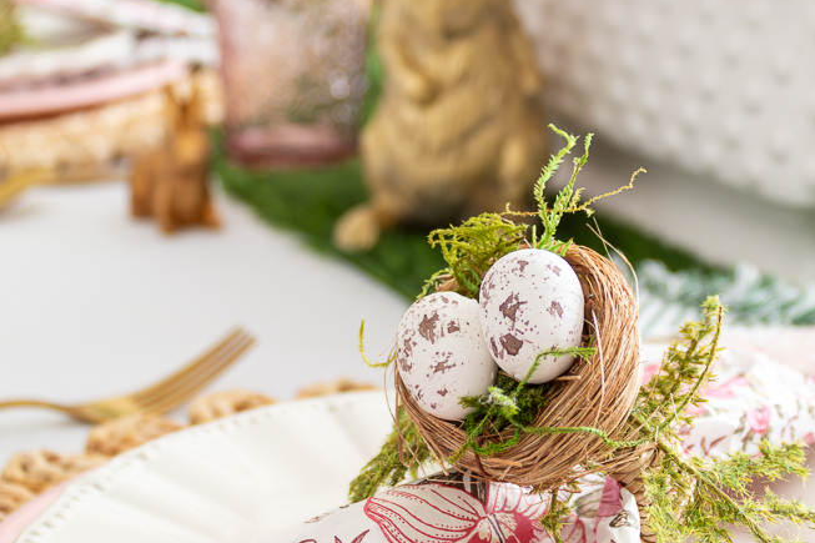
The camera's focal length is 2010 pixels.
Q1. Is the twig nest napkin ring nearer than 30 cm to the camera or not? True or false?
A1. False

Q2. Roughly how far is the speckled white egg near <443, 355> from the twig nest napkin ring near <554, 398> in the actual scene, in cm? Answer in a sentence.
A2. The distance from the speckled white egg near <443, 355> to the twig nest napkin ring near <554, 398> is 2.6 cm.

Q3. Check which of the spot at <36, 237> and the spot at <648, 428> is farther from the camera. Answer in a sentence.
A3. From the camera's viewpoint, the farther of the spot at <36, 237> and the spot at <648, 428> is the spot at <36, 237>.

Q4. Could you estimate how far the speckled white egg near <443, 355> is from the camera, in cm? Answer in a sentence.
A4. In this image, the depth of the speckled white egg near <443, 355> is roughly 42.6 cm.

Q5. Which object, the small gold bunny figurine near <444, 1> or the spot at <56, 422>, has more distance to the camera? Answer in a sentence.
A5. Between the small gold bunny figurine near <444, 1> and the spot at <56, 422>, the one lying at greater depth is the small gold bunny figurine near <444, 1>.

